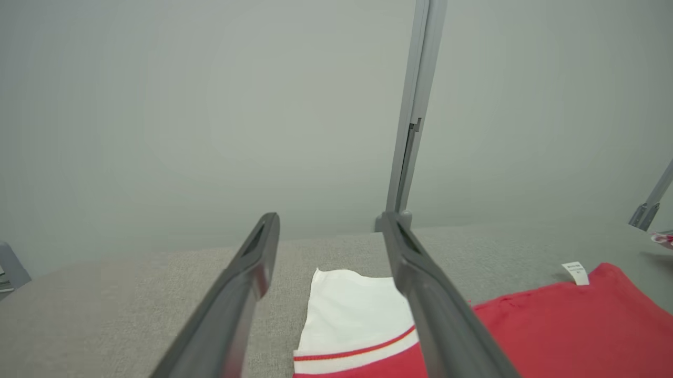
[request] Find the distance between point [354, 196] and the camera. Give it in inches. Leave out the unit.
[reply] 26.9
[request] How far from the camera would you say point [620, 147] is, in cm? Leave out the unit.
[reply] 77.5
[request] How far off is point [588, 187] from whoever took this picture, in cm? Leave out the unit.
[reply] 82.7
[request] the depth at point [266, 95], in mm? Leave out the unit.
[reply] 536
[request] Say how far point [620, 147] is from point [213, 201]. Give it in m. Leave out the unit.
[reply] 1.215
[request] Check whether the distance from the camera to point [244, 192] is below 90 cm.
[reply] Yes.
